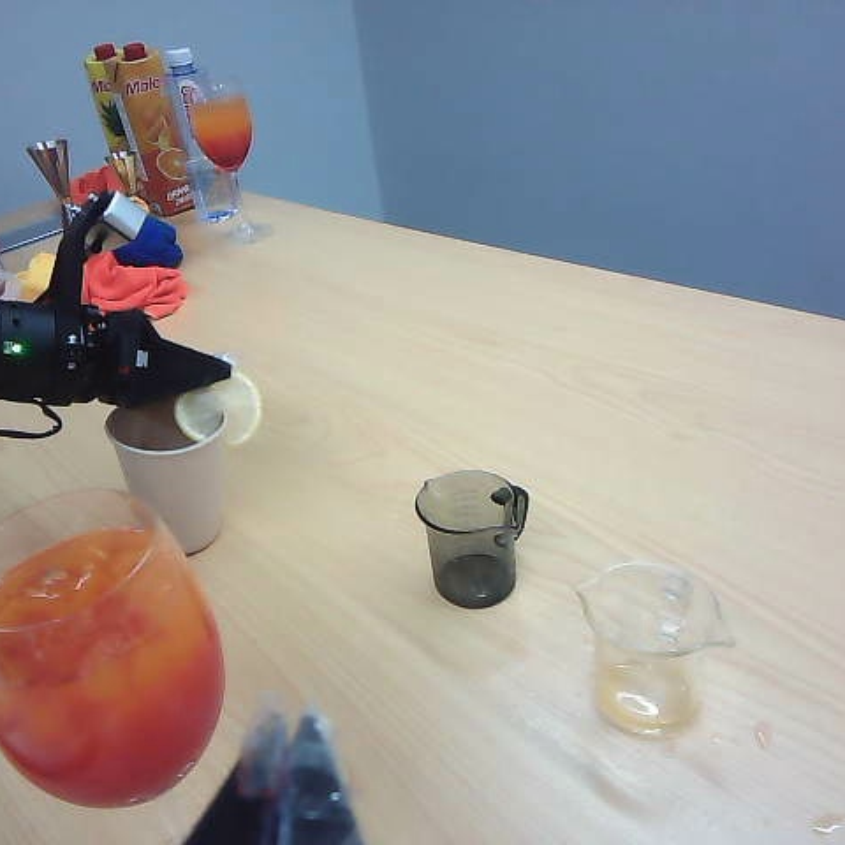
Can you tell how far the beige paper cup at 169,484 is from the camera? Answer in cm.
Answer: about 51.5 cm
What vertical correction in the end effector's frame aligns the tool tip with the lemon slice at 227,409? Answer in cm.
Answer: down 19.1 cm
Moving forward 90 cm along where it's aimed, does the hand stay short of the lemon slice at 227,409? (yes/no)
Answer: no
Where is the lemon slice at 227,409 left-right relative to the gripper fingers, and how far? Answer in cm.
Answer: left 9.1 cm
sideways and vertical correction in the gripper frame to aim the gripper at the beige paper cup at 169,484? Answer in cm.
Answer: left 12.5 cm, then down 22.3 cm
